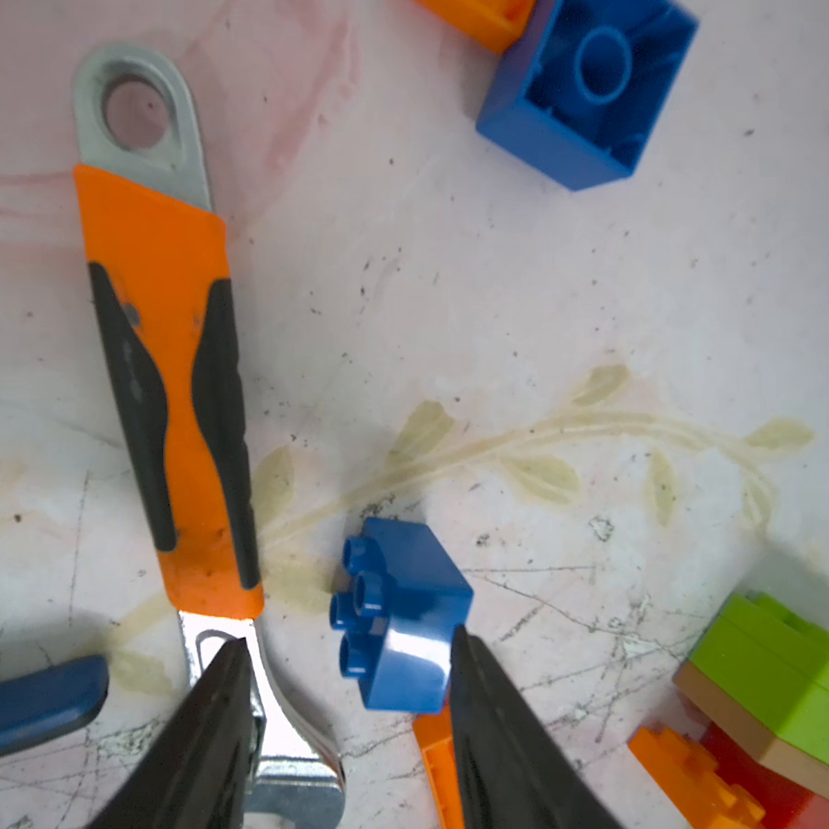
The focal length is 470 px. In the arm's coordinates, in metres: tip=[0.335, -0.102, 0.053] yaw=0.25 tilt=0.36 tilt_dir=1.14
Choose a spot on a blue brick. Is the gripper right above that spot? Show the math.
Blue brick: at (417, 595)
Where the gripper would land: (321, 566)
Gap right in the image ≈ 0.018 m
Gap up in the image ≈ 0.008 m, after correcting for the viewing angle (in raw pixels, the point is below the landing spot)
Image right, in the arm's axes = (cos(yaw), sin(yaw)) = (cos(0.25), sin(0.25)) = (0.969, 0.247)
Image up, in the arm's axes = (-sin(yaw), cos(yaw)) = (-0.247, 0.969)
Move = gap right × image right + gap up × image up = 0.018 × (0.969, 0.247) + 0.008 × (-0.247, 0.969) = (0.015, 0.012) m
New position = tip + move = (0.335, -0.102) + (0.015, 0.012) = (0.350, -0.090) m
Distance to move = √(0.015² + 0.012²) = 0.019 m
Lined up (within 0.02 m)? 0.019 < 0.02, so yes
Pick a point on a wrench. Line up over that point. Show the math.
Wrench: at (164, 360)
Where the gripper would land: (321, 566)
Gap right in the image ≈ -0.035 m
Gap up in the image ≈ 0.057 m
Image right, in the arm's axes = (cos(yaw), sin(yaw)) = (cos(0.25), sin(0.25)) = (0.969, 0.247)
Image up, in the arm's axes = (-sin(yaw), cos(yaw)) = (-0.247, 0.969)
Move = gap right × image right + gap up × image up = -0.035 × (0.969, 0.247) + 0.057 × (-0.247, 0.969) = (-0.048, 0.047) m
New position = tip + move = (0.335, -0.102) + (-0.048, 0.047) = (0.287, -0.055) m
Distance to move = √((-0.048)² + 0.047²) = 0.067 m
Lined up before moving (within 0.02 m)? 0.067 ≥ 0.02, so no
